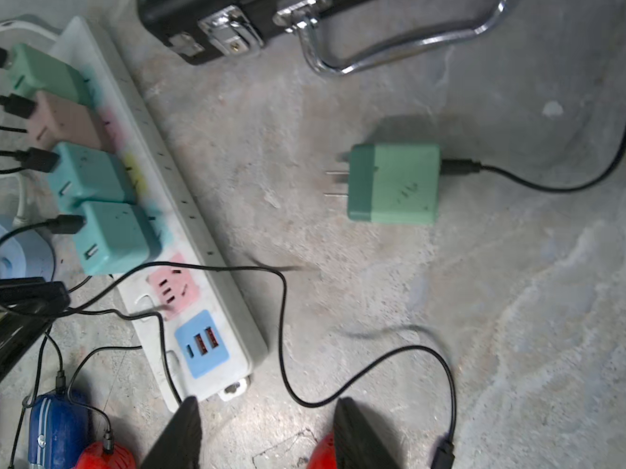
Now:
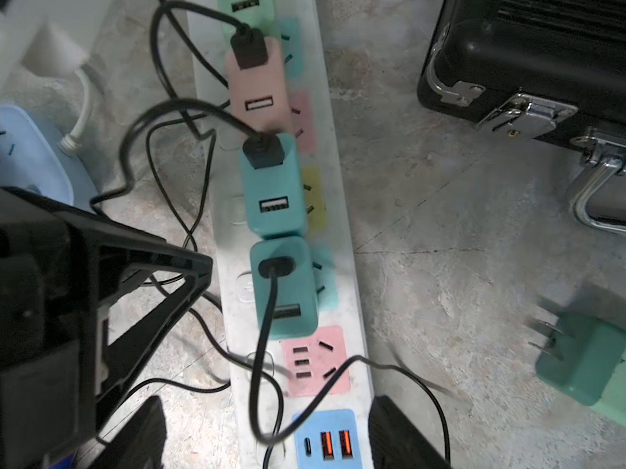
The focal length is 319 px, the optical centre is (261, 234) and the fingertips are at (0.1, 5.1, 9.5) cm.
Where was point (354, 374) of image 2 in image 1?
[198, 282]
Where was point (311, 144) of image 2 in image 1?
[122, 137]
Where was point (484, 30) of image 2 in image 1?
[143, 2]
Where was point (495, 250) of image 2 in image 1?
[289, 137]
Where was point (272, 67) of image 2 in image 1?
[41, 107]
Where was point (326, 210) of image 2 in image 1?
[144, 177]
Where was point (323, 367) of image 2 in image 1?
[180, 288]
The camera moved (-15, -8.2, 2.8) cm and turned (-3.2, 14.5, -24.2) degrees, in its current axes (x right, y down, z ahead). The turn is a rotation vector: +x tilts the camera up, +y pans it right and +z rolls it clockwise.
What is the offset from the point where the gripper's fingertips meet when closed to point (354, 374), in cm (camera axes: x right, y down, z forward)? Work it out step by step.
Match in image 1: (198, 282)
Lens distortion: small
Without the rotation = (198, 282) rotated by (3.2, -14.5, 24.2) degrees = (98, 217)
Parallax in x = 98 - 354 = -256 px
Pixels from centre = 98 - 261 = -163 px
Depth = (focal length * move right - pixels from centre * move ahead) / parallax = (319 * (-15) - (-163) * 2.8) / (-256) = (-4785 - (-456.4)) / (-256) = -4328.6 / (-256) = 16.9 cm
Right of the camera ≈ 5.0 cm
Down from the camera ≈ 6.9 cm
Offset = (right, down, depth) - fingertips = (5.0, 6.9, 16.9) - (0.1, 5.1, 9.5) = (4.9, 1.8, 7.4) cm
Is that point where the fingertips would close? no
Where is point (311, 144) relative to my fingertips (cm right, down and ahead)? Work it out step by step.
Match in image 1: (122, 137)
Lens distortion: small
Without the rotation = (122, 137) rotated by (3.2, -14.5, 24.2) degrees = (78, 27)
Parallax in x = 78 - 311 = -233 px
Pixels from centre = 78 - 261 = -183 px
Depth = (focal length * move right - pixels from centre * move ahead) / parallax = (319 * (-15) - (-183) * 2.8) / (-233) = (-4785 - (-512.4)) / (-233) = -4272.6 / (-233) = 18.3 cm
Right of the camera ≈ 2.9 cm
Down from the camera ≈ -4.8 cm
Offset = (right, down, depth) - fingertips = (2.9, -4.8, 18.3) - (0.1, 5.1, 9.5) = (2.8, -9.9, 8.8) cm
Is that point where the fingertips would close? no
